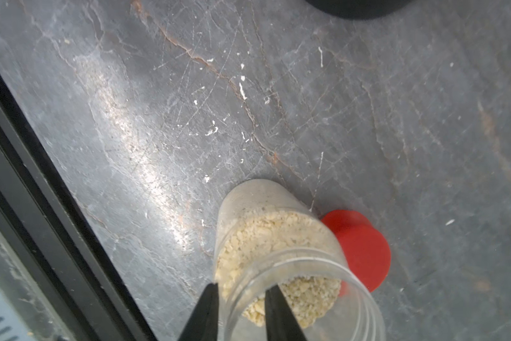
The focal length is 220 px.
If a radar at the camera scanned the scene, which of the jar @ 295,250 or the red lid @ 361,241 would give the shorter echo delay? the jar
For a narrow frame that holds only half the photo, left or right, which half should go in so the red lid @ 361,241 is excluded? left
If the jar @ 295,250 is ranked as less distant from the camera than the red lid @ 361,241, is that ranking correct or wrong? correct
